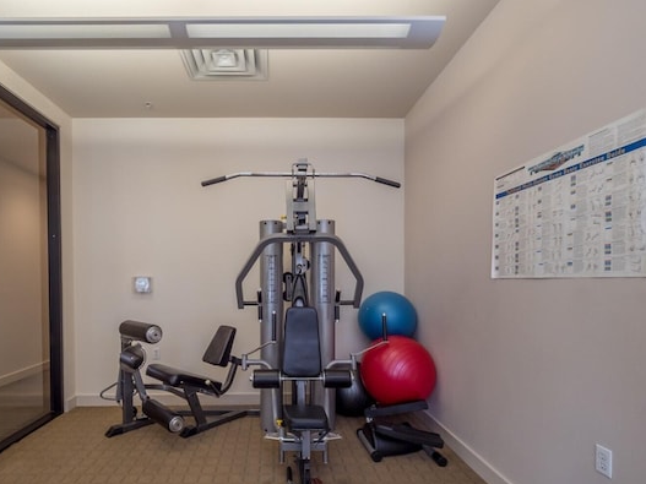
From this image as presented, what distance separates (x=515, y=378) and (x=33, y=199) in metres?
4.38

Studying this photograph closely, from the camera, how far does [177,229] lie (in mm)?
3503

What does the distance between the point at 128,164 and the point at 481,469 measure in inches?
146

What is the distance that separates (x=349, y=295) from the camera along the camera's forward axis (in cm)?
361

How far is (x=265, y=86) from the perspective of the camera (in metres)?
2.99

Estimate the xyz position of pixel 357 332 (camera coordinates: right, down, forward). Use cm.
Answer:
(32, 87, 363)

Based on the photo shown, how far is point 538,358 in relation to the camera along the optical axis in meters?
1.84

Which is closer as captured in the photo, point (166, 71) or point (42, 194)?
point (166, 71)

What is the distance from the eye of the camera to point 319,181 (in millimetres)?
3694

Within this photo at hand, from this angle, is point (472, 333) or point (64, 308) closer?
point (472, 333)

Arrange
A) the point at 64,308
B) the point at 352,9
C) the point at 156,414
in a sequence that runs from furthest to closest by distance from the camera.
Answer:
1. the point at 64,308
2. the point at 156,414
3. the point at 352,9

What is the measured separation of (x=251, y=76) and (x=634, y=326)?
2652mm

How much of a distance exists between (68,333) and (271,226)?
2.16 metres

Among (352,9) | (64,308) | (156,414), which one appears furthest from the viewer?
(64,308)

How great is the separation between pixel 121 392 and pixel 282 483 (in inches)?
60.3

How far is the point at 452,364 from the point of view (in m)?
2.66

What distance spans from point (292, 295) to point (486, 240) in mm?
1288

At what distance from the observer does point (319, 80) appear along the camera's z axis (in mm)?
2921

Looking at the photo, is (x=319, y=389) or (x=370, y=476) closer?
(x=370, y=476)

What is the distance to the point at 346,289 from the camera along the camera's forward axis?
3.64 meters

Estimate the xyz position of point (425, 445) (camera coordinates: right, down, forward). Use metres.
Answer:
(0.67, 1.35, 2.51)

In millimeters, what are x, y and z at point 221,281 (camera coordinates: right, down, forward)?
(-972, 373, 3511)

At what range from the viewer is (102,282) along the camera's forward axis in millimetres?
3404
